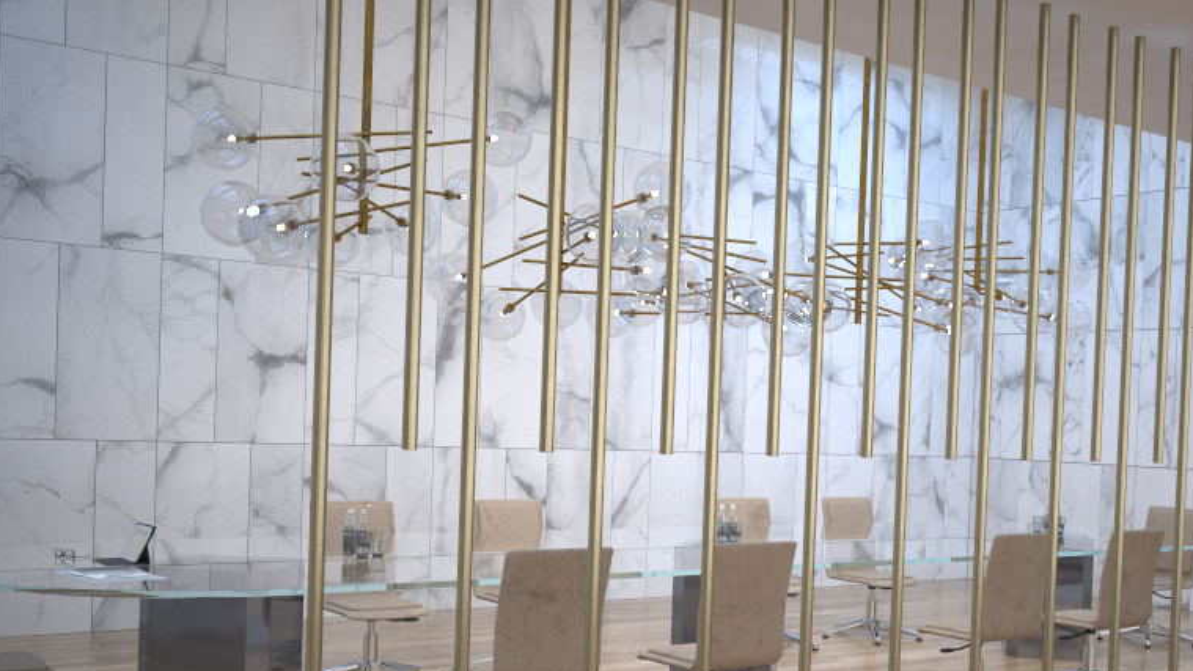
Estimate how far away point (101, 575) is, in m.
5.454
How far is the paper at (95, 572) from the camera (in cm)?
555.2
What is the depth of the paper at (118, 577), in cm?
537.8
